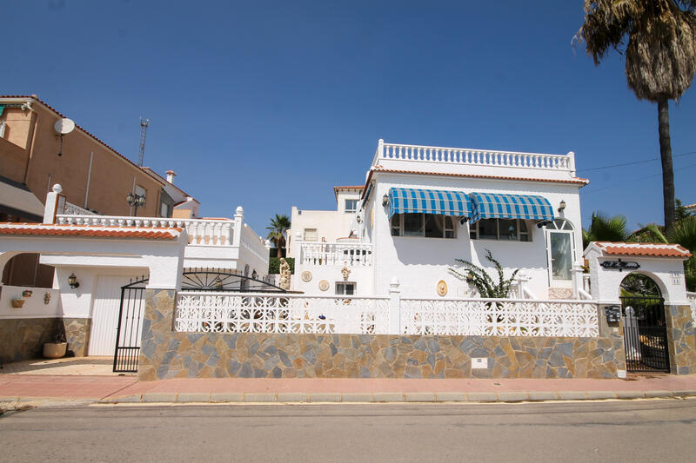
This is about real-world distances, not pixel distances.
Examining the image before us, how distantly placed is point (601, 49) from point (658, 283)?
9.37 meters

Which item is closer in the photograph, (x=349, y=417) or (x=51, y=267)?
(x=349, y=417)

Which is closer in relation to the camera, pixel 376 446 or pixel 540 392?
pixel 376 446

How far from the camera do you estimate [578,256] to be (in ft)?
54.0

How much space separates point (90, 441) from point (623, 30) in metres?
19.4

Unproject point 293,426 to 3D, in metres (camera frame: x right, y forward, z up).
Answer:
(-0.84, 6.37, -3.02)

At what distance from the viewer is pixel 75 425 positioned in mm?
6387

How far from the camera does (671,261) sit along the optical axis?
1085 cm

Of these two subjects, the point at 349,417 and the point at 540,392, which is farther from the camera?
the point at 540,392

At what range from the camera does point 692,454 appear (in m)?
5.34

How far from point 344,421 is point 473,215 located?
10.8m

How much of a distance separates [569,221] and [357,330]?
11.6 meters

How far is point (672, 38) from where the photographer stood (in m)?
13.9

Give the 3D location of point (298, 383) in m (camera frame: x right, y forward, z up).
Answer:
(-1.07, 9.01, -3.33)

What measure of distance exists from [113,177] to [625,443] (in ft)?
73.9

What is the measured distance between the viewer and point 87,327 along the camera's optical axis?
13.0 m

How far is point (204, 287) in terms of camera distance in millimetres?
13117

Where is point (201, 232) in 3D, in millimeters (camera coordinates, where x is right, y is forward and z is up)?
(-4893, 13766, -29)

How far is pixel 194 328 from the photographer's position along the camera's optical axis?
380 inches

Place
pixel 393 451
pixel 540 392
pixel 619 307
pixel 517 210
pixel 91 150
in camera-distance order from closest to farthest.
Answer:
1. pixel 393 451
2. pixel 540 392
3. pixel 619 307
4. pixel 517 210
5. pixel 91 150

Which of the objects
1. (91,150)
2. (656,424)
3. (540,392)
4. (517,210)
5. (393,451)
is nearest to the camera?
(393,451)

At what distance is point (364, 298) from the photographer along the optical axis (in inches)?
394

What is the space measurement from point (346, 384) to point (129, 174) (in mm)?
18946
